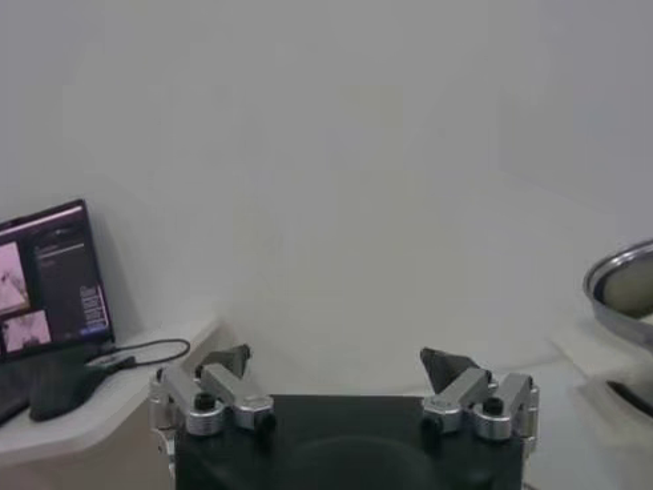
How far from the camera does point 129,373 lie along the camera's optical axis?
570 mm

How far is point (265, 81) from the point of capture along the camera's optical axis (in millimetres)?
687

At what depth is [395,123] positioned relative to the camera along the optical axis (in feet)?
2.204

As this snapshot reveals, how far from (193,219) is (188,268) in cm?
8.6

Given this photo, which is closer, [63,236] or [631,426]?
[631,426]

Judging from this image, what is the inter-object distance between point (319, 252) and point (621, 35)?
532mm

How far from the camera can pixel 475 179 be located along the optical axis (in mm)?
669

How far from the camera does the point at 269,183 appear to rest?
2.328 feet

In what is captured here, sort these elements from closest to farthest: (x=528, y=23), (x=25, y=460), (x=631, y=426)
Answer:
1. (x=631, y=426)
2. (x=25, y=460)
3. (x=528, y=23)

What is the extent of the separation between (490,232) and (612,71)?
11.02 inches

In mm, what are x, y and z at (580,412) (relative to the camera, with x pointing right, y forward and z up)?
(218, 375, -143)

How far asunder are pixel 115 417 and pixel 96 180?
0.449 metres

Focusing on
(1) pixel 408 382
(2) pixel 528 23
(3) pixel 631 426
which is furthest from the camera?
(1) pixel 408 382

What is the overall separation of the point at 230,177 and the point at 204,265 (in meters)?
0.157

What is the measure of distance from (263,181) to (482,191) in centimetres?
34.2

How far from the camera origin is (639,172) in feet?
2.097

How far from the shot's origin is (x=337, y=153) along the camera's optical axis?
2.262ft

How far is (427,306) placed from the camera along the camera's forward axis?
706 mm

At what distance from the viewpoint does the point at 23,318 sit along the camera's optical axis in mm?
757

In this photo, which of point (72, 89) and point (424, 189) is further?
point (72, 89)

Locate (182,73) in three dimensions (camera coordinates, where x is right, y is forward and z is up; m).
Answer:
(-0.233, 0.702, 0.276)

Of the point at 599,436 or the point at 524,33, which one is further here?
the point at 524,33

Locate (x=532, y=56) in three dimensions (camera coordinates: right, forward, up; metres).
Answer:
(0.297, 0.633, 0.271)
